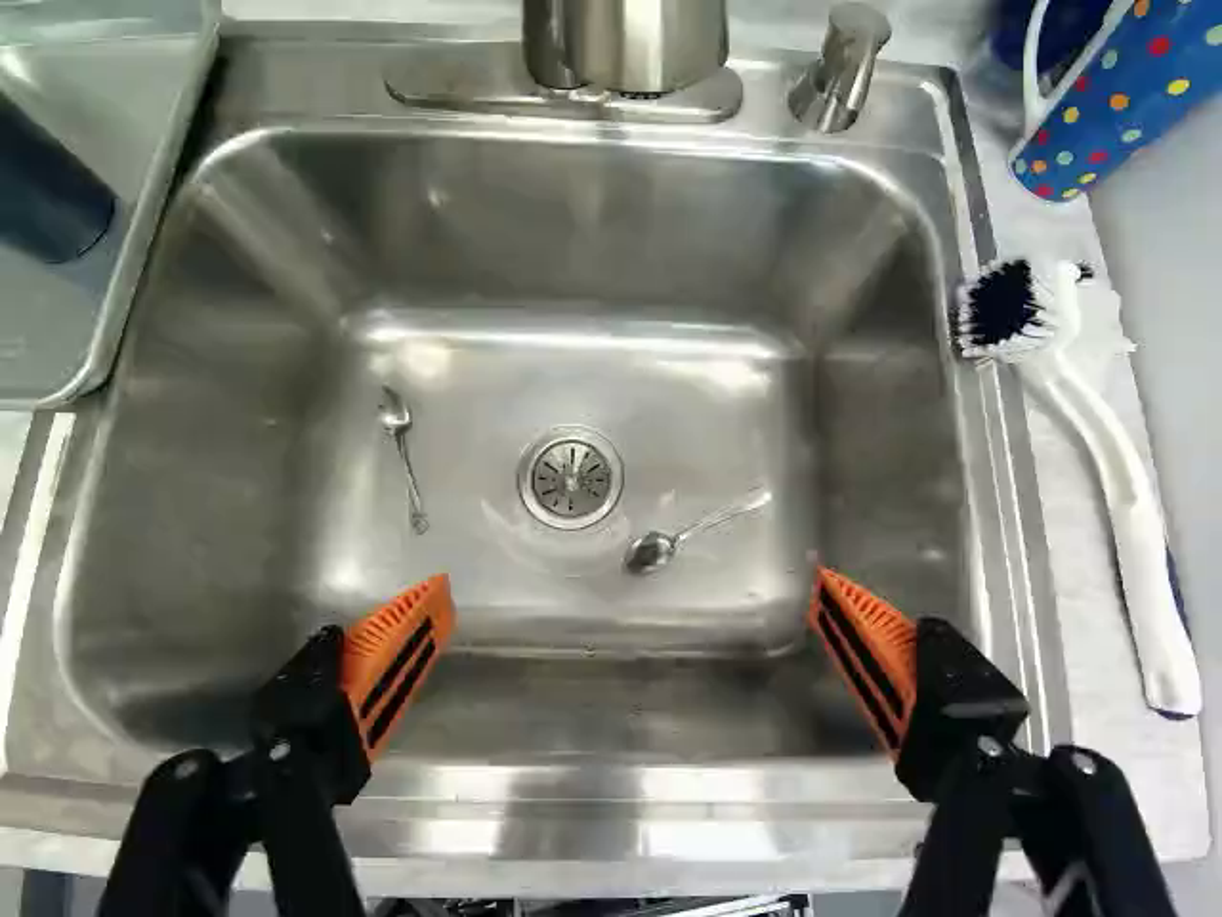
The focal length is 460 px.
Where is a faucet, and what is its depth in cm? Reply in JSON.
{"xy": [829, 90], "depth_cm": 31.8}
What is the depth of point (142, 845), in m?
0.083
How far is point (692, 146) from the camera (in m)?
0.329
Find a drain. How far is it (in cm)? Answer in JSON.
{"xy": [569, 476], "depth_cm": 48.2}
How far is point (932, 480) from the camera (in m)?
0.308
